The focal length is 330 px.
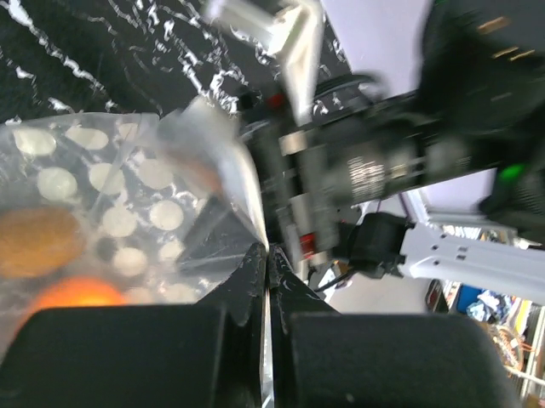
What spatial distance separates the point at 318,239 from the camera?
18.5 centimetres

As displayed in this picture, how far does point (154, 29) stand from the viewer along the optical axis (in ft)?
1.168

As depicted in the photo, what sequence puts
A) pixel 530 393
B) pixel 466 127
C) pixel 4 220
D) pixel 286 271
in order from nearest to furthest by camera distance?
pixel 286 271
pixel 466 127
pixel 4 220
pixel 530 393

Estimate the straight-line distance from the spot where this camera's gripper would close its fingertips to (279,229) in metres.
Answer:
0.033

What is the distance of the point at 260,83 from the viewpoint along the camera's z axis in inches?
17.83

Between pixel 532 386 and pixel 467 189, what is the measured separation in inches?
129.44

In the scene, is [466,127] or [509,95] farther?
[466,127]

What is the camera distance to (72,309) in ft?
0.110

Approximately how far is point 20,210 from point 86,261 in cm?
6.4

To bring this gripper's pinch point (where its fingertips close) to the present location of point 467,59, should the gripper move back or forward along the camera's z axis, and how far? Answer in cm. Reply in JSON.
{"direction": "back", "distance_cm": 3.0}

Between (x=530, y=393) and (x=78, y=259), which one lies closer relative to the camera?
(x=78, y=259)

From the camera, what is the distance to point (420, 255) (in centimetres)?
40.8

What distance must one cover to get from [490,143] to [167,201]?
256mm

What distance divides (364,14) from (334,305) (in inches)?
19.56

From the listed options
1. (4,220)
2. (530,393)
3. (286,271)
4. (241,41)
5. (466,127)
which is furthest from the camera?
(530,393)

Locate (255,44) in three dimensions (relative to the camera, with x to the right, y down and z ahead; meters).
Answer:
(-0.024, -0.220, 0.445)

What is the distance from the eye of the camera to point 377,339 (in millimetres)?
33

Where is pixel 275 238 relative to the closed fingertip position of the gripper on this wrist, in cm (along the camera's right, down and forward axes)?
(0.3, -0.2, 3.9)

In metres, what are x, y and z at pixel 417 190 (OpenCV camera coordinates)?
(0.330, -0.038, 0.758)

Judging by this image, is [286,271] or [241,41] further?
[241,41]

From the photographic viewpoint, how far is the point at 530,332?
321.6 cm

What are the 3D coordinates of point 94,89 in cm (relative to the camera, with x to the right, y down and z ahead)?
(-17.5, -11.5, 32.1)

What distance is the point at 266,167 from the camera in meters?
0.159

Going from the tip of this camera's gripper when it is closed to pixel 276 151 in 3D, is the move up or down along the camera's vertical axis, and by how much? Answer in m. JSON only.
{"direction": "up", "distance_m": 0.045}

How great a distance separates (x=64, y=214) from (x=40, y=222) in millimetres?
18

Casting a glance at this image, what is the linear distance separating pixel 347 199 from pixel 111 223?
21.8 cm

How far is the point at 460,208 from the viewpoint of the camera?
0.735m
